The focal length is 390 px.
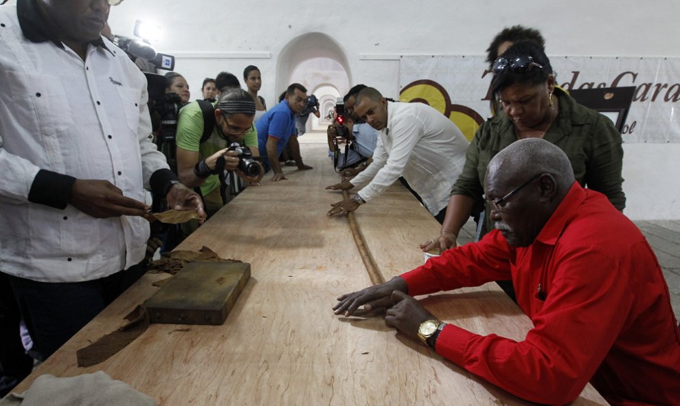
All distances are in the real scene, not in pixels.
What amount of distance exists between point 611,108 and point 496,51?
3149 mm

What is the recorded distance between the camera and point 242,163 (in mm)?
1960

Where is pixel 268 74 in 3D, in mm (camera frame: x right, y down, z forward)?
(-934, -1672, 5023)

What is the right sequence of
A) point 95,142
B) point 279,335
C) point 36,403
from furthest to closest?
point 95,142, point 279,335, point 36,403

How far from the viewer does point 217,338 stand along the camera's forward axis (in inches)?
38.4

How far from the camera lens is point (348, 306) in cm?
110

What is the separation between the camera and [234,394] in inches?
31.0

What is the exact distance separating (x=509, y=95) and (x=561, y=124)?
9.6 inches

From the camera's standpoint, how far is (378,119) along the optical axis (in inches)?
99.0

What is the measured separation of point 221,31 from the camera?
4895 millimetres

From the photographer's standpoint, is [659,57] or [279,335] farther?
[659,57]

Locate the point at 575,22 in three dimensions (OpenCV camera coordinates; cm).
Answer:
(280, -215, 460)

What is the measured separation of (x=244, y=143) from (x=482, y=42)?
11.5 ft

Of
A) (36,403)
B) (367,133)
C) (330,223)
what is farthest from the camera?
(367,133)

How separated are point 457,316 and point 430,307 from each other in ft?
0.28

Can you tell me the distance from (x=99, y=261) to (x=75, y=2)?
0.76m

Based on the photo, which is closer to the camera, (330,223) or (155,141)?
(330,223)

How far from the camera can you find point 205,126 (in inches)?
86.3

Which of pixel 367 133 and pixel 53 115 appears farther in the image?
pixel 367 133

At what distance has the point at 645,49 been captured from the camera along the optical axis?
183 inches

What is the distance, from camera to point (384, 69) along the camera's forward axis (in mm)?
4895

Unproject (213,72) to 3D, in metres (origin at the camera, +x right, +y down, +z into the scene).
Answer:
(-1.63, -1.68, 4.98)

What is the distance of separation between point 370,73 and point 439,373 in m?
4.53
